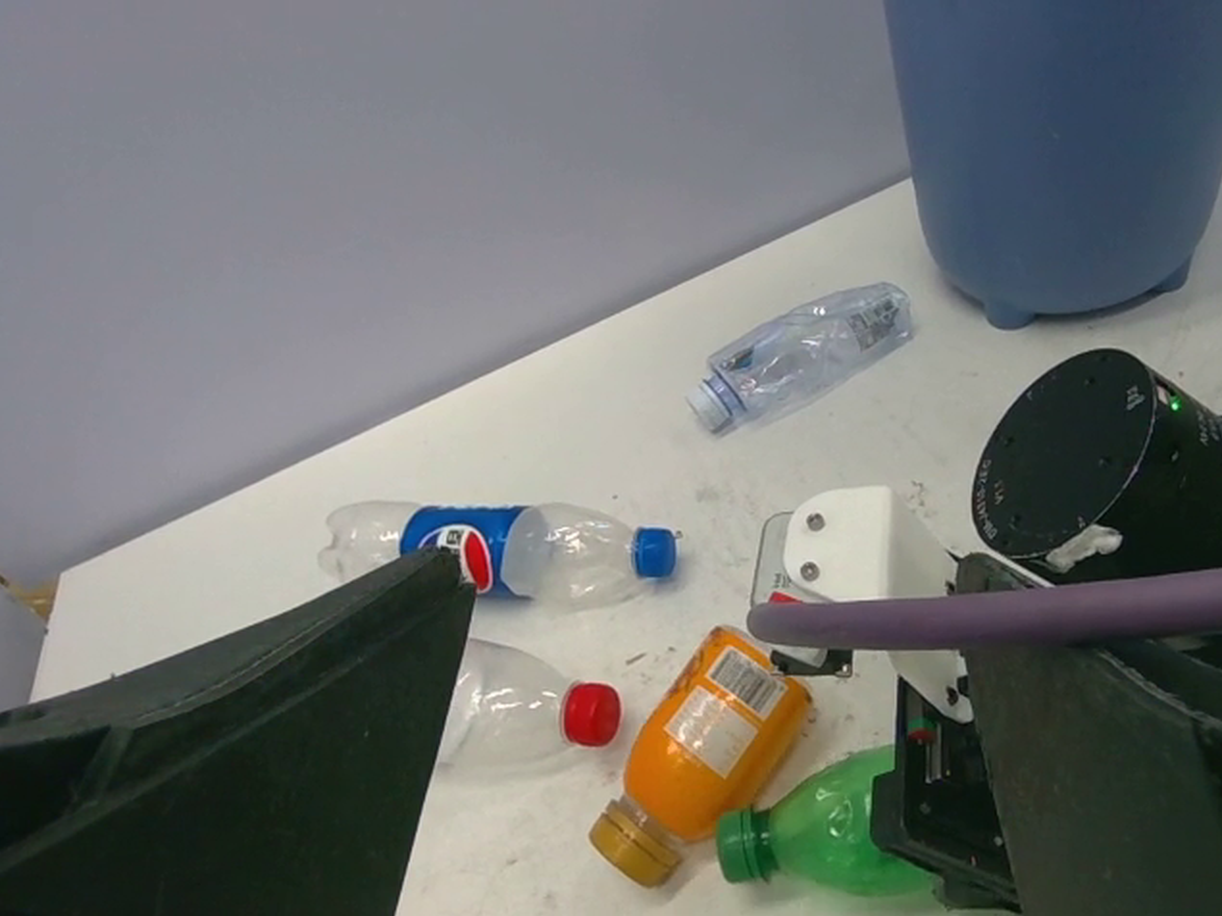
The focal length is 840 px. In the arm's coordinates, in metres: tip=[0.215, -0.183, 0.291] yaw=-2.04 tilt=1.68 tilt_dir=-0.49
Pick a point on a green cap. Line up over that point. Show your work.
Green cap: at (747, 861)
Spot straight below the gripper: below the picture
Gap right in the picture ≈ -0.045 m
Gap up in the picture ≈ 0.044 m
Picture right, in the arm's axes = (cos(yaw), sin(yaw)) = (cos(-2.04), sin(-2.04)) = (-0.452, -0.892)
Picture up, in the arm's axes = (-sin(yaw), cos(yaw)) = (0.892, -0.452)
Move = gap right × picture right + gap up × picture up = -0.045 × (-0.452, -0.892) + 0.044 × (0.892, -0.452) = (0.060, 0.020) m
Target = tip + move = (0.215, -0.183) + (0.060, 0.020) = (0.275, -0.163) m
Distance to move = √(0.060² + 0.020²) = 0.063 m
Lined up already (within 0.02 m)? 0.063 ≥ 0.02, so no
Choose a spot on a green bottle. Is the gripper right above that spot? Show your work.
Green bottle: at (803, 838)
Spot straight below the gripper: below the picture
Gap right in the picture ≈ -0.020 m
Gap up in the picture ≈ 0.050 m
Picture right, in the arm's axes = (cos(yaw), sin(yaw)) = (cos(-2.04), sin(-2.04)) = (-0.452, -0.892)
Picture up, in the arm's axes = (-sin(yaw), cos(yaw)) = (0.892, -0.452)
Move = gap right × picture right + gap up × picture up = -0.020 × (-0.452, -0.892) + 0.050 × (0.892, -0.452) = (0.054, -0.005) m
Target = tip + move = (0.215, -0.183) + (0.054, -0.005) = (0.269, -0.188) m
Distance to move = √(0.054² + (-0.005)²) = 0.054 m
Lined up (within 0.02 m)? 0.054 ≥ 0.02, so no
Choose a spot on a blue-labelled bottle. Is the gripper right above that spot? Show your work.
Blue-labelled bottle: at (555, 553)
Spot straight below the gripper: below the picture
Gap right in the picture ≈ -0.165 m
Gap up in the picture ≈ 0.234 m
Picture right, in the arm's axes = (cos(yaw), sin(yaw)) = (cos(-2.04), sin(-2.04)) = (-0.452, -0.892)
Picture up, in the arm's axes = (-sin(yaw), cos(yaw)) = (0.892, -0.452)
Move = gap right × picture right + gap up × picture up = -0.165 × (-0.452, -0.892) + 0.234 × (0.892, -0.452) = (0.283, 0.041) m
Target = tip + move = (0.215, -0.183) + (0.283, 0.041) = (0.498, -0.142) m
Distance to move = √(0.283² + 0.041²) = 0.286 m
Lined up (within 0.02 m)? 0.286 ≥ 0.02, so no
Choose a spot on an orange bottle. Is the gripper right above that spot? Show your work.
Orange bottle: at (724, 722)
Spot straight below the gripper: below the picture
Gap right in the picture ≈ -0.050 m
Gap up in the picture ≈ 0.096 m
Picture right, in the arm's axes = (cos(yaw), sin(yaw)) = (cos(-2.04), sin(-2.04)) = (-0.452, -0.892)
Picture up, in the arm's axes = (-sin(yaw), cos(yaw)) = (0.892, -0.452)
Move = gap right × picture right + gap up × picture up = -0.050 × (-0.452, -0.892) + 0.096 × (0.892, -0.452) = (0.108, 0.001) m
Target = tip + move = (0.215, -0.183) + (0.108, 0.001) = (0.323, -0.182) m
Distance to move = √(0.108² + 0.001²) = 0.108 m
Lined up (within 0.02 m)? 0.108 ≥ 0.02, so no
